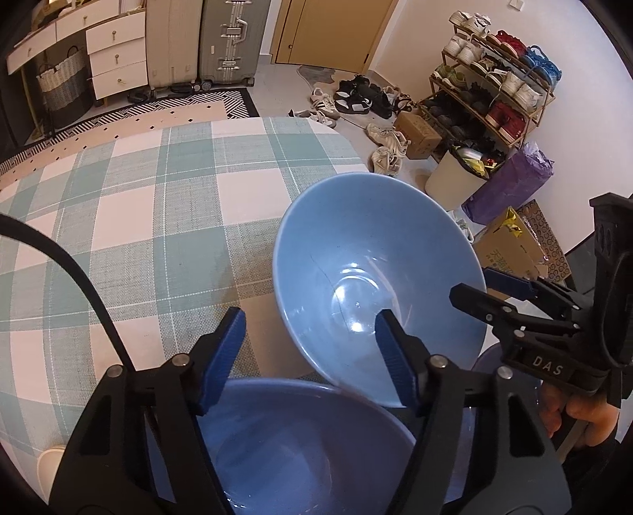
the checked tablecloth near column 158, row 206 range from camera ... 28 cm
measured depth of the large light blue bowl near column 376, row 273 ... 28 cm
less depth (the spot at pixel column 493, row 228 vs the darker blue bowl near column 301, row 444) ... the darker blue bowl near column 301, row 444
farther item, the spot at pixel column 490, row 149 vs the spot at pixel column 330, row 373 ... the spot at pixel column 490, row 149
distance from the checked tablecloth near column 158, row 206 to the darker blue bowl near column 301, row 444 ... 33 cm
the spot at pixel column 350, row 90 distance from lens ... 201 cm
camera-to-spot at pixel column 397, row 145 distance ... 153 cm
